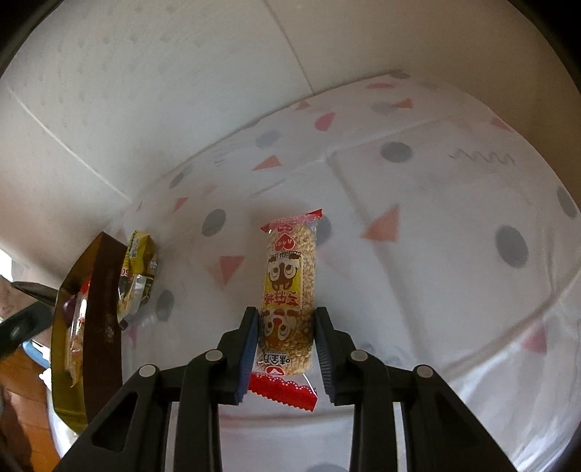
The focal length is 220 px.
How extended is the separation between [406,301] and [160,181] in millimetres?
383

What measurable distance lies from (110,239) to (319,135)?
298mm

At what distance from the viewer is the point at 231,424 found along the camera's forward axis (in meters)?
0.111

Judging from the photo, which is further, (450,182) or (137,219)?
(137,219)

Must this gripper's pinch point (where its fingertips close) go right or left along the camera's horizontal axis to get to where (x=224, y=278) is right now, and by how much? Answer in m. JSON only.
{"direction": "left", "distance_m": 0.050}

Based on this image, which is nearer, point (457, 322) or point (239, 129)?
point (457, 322)

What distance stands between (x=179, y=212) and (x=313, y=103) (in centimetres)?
21.9

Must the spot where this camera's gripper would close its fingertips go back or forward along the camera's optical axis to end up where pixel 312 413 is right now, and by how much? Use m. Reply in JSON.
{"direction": "back", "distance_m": 0.029}

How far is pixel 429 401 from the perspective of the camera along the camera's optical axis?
0.048 meters

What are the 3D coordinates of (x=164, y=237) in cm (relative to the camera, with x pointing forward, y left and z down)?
(23.3, 14.4, -1.4)

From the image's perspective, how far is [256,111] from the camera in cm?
28.7

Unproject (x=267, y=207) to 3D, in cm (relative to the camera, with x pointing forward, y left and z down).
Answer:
(18.4, 1.6, -3.6)

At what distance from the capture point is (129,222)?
311mm

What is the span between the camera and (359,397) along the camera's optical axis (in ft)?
0.189

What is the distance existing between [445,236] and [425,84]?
235mm

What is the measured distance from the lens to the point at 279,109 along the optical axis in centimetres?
29.0

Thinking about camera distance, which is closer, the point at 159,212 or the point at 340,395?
the point at 340,395

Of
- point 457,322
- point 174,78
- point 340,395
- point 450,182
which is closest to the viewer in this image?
point 340,395

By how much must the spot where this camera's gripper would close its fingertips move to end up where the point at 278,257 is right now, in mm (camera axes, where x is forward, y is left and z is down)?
(0, 6, -32)

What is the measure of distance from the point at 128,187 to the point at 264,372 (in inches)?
16.53

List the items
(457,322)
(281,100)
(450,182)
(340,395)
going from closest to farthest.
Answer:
1. (340,395)
2. (457,322)
3. (450,182)
4. (281,100)

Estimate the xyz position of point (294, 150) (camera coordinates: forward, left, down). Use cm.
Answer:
(20.7, -0.7, -9.9)

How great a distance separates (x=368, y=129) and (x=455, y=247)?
0.138 metres

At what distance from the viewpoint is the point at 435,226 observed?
0.392ft

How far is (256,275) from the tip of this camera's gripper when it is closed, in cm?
4.2

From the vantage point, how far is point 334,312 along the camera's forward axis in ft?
0.406

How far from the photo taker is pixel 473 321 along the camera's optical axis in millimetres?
86
